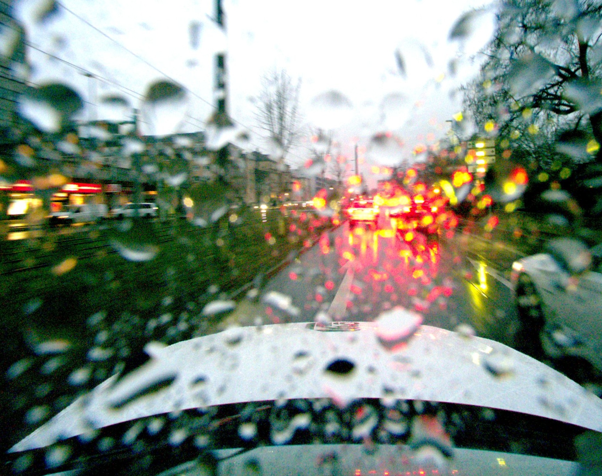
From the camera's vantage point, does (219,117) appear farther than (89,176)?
No

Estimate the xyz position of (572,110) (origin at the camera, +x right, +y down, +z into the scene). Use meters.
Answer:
(13.85, -6.32, 15.08)

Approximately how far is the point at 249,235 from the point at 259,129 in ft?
14.1

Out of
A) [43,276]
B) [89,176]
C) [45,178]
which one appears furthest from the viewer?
[89,176]

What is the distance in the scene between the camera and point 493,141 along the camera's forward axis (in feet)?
68.7

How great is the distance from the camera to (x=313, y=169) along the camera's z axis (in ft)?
73.9

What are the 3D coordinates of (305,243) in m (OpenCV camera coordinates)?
(0.20, 0.14, 11.00)

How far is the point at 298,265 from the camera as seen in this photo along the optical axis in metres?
7.78

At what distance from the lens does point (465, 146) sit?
21558 millimetres

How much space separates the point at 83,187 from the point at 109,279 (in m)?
43.5

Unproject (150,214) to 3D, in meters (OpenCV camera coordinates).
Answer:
(-18.64, -3.14, 43.35)

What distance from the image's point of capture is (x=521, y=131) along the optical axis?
19.5 meters

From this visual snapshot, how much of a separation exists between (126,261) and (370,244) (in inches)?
512

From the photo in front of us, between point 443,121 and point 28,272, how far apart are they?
22.8 meters

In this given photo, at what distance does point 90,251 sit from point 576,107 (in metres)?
21.7

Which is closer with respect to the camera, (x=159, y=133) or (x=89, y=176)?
(x=159, y=133)

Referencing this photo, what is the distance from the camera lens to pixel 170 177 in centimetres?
5812

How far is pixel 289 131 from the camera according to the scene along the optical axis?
510 inches

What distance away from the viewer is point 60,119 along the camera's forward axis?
74.6 ft

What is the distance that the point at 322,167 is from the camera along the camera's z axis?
22513 millimetres

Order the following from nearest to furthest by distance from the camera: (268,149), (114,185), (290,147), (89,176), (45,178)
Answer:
(290,147), (268,149), (45,178), (89,176), (114,185)

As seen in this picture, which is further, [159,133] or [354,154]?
[354,154]

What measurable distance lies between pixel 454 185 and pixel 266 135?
15366 millimetres
